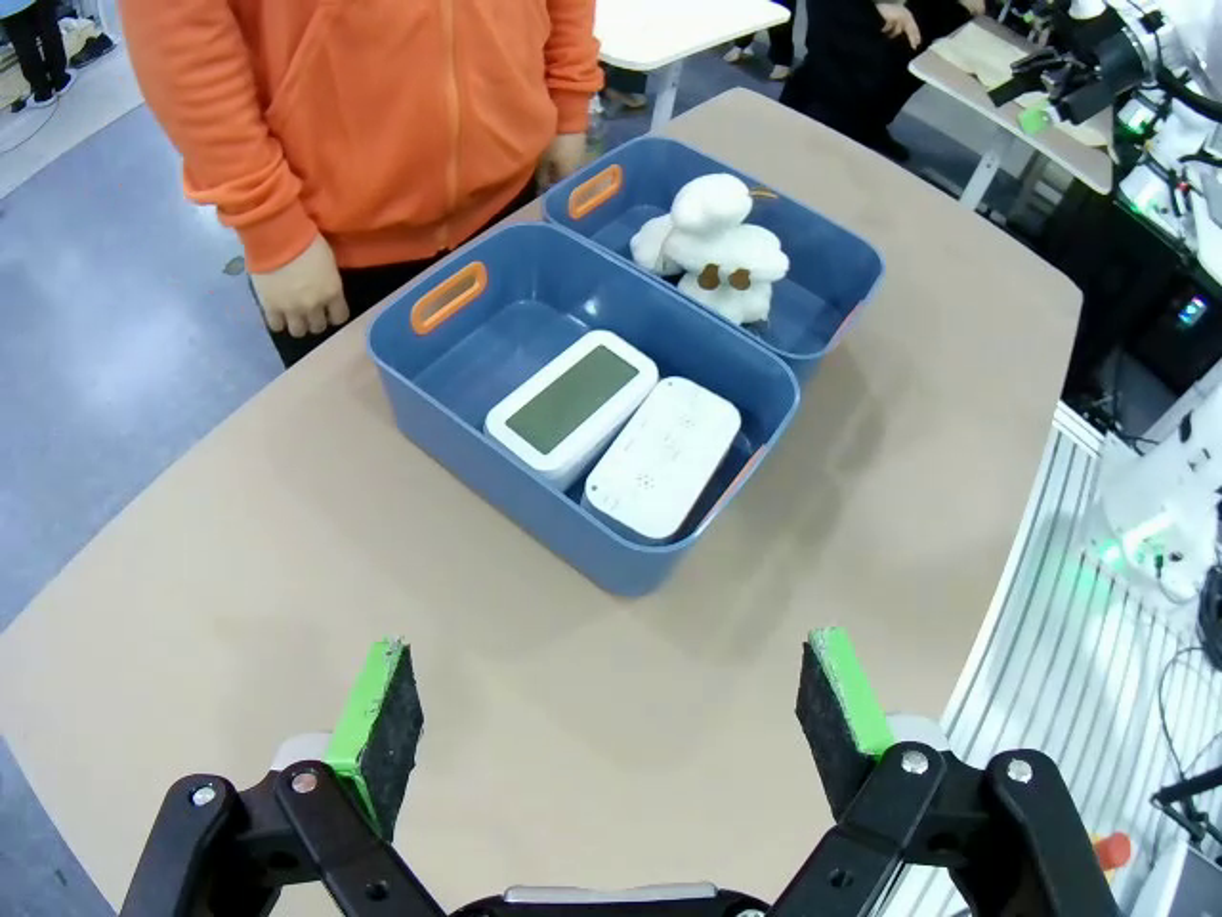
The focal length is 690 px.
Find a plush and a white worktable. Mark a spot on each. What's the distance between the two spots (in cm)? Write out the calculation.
Plush: pixel (728, 258), depth: about 56.9 cm
White worktable: pixel (646, 37), depth: about 101.7 cm
Difference across the image: about 55.3 cm
Depth difference = 101.7 - 56.9 = 44.8 cm
Straight-line distance = sqrt(difference across the image^2 + depth difference^2) = sqrt(55.3^2 + 44.8^2) = 71.2 cm
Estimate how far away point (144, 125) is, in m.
2.153
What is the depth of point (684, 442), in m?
0.494
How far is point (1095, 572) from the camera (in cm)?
73.4
